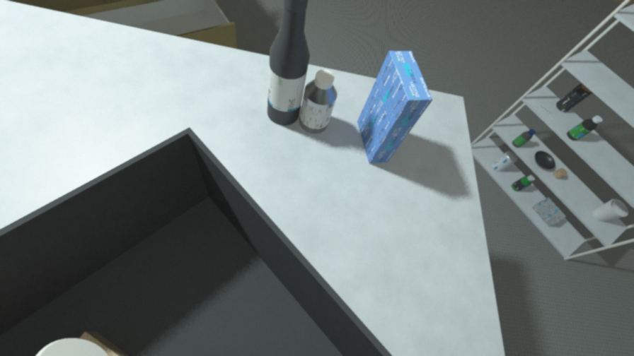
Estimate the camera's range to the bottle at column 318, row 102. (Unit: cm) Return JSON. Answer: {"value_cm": 50}
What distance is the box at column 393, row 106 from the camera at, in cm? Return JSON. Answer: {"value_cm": 46}
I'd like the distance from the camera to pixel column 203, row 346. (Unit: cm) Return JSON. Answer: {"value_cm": 39}
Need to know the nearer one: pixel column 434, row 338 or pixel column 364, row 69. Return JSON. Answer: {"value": "pixel column 434, row 338"}
